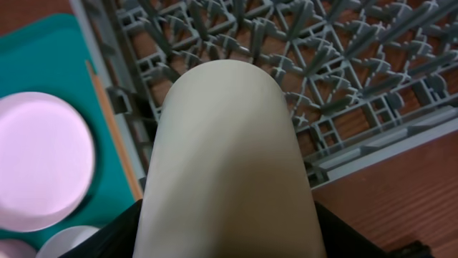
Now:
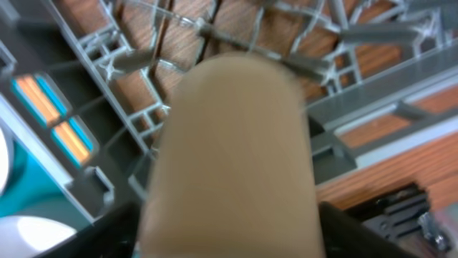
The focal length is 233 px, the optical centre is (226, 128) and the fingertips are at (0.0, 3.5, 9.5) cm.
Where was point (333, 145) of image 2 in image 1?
[316, 172]
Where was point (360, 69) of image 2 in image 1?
[338, 132]
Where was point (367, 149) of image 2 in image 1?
[335, 166]
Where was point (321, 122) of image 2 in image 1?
[311, 162]
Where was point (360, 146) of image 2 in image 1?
[331, 166]
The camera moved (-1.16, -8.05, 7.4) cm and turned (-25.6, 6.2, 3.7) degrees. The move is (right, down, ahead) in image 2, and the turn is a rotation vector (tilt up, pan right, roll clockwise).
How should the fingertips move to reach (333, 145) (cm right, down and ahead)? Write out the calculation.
Match in image 1: (316, 172)
Lens distortion: small
Corrected for the turn = (316, 172) rotated by (25.6, -6.2, -3.7) degrees = (289, 61)
Disparity in y = 61 − 145 = -84 px
Pixels from centre = 61 − 128 = -67 px
Depth = (focal length × move down − pixels from centre × move ahead) ÷ disparity = (233 × (-8.05) − (-67) × 7.4) ÷ (-84) = (-1875.65 − (-495.8)) ÷ (-84) = -1379.85 ÷ (-84) = 16.4 cm
Right of the camera = (x − centre x) × depth ÷ focal length = (333 − 226) × 16.4 ÷ 233 = 7.5 cm
Down from the camera = (y − centre y) × depth ÷ focal length = (145 − 128) × 16.4 ÷ 233 = 1.2 cm
From the fingertips = (right, down, depth) − fingertips = (7.5, 1.2, 16.4) − (0.0, 3.5, 9.5) = (7.5, -2.3, 6.9) cm
Between the fingers? no
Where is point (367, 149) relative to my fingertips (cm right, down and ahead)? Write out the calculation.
Match in image 1: (335, 166)
Lens distortion: small
Corrected for the turn = (335, 166) rotated by (25.6, -6.2, -3.7) degrees = (307, 54)
Disparity in y = 54 − 149 = -95 px
Pixels from centre = 54 − 128 = -74 px
Depth = (focal length × move down − pixels from centre × move ahead) ÷ disparity = (233 × (-8.05) − (-74) × 7.4) ÷ (-95) = (-1875.65 − (-547.6)) ÷ (-95) = -1328.05 ÷ (-95) = 14.0 cm
Right of the camera = (x − centre x) × depth ÷ focal length = (367 − 226) × 14.0 ÷ 233 = 8.5 cm
Down from the camera = (y − centre y) × depth ÷ focal length = (149 − 128) × 14.0 ÷ 233 = 1.3 cm
From the fingertips = (right, down, depth) − fingertips = (8.5, 1.3, 14.0) − (0.0, 3.5, 9.5) = (8.5, -2.2, 4.5) cm
Between the fingers? no
